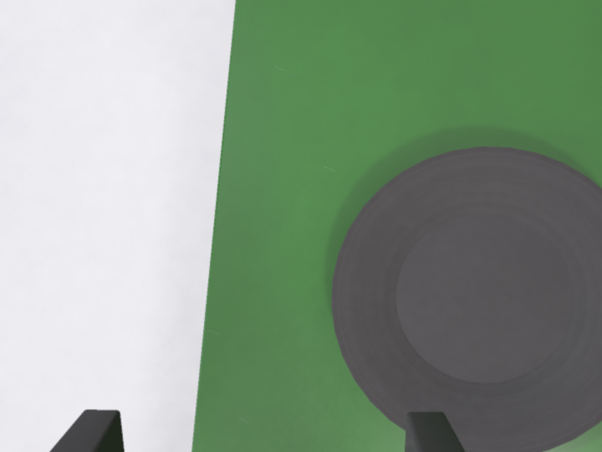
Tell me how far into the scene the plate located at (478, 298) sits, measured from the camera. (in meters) about 0.339 m
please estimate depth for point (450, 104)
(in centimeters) about 34.5 cm
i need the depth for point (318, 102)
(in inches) about 14.1 in
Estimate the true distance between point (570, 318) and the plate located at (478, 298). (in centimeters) about 5.6 cm
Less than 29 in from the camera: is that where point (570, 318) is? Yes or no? yes
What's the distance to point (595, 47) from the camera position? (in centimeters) about 33.1 cm
